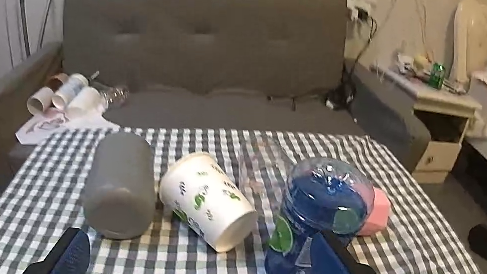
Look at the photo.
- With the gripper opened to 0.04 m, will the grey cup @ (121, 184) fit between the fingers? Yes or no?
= no
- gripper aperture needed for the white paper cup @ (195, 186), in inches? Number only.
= 2.2
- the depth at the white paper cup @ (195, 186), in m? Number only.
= 0.280
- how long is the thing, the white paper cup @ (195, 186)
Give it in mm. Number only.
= 100
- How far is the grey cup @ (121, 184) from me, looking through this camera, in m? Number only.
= 0.268
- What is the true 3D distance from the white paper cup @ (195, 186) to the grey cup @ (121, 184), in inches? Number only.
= 2.7
